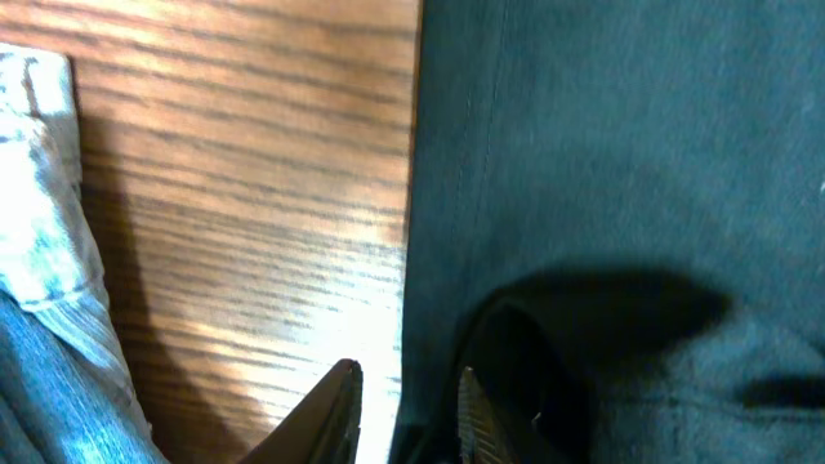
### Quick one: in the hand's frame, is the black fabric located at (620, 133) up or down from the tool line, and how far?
up 4.8 cm

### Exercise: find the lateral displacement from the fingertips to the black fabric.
right 5.5 cm

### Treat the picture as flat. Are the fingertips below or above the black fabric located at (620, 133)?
below

